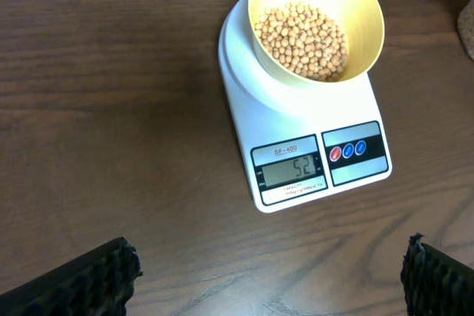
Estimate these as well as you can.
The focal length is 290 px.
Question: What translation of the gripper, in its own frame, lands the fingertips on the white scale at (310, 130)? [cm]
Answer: The TCP reaches the white scale at (310, 130) after a tool-frame translation of 3.7 centimeters to the right, 2.6 centimeters down and 19.1 centimeters forward.

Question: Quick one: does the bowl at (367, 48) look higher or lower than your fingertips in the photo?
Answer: In the photo, the bowl at (367, 48) appears higher than the fingertips.

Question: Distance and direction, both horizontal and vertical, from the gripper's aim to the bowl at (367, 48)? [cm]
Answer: About 8.5 centimeters to the right and 4.9 centimeters up.

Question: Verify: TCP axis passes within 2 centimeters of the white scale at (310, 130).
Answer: No

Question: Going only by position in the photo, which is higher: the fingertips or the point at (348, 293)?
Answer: The fingertips are higher in the photo.

